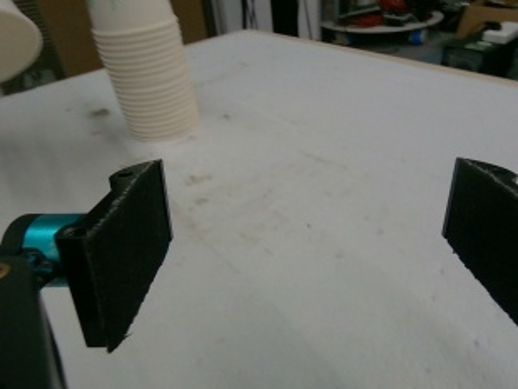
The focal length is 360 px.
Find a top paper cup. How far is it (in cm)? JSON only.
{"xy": [121, 19], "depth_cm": 28.4}
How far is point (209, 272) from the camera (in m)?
0.210
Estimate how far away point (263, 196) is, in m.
0.263
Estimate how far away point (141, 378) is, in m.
0.163
